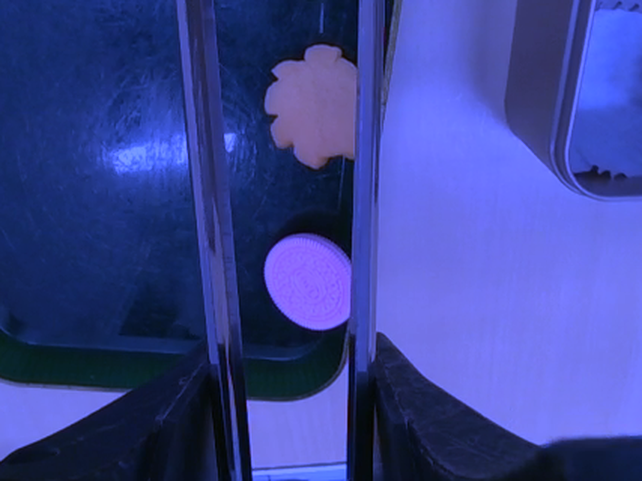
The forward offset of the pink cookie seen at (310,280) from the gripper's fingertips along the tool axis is 7.6 cm.
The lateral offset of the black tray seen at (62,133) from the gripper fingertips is 9.8 cm to the left.
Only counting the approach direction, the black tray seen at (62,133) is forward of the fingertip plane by 11.2 cm.
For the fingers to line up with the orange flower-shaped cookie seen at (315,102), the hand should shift 0.4 cm to the right.
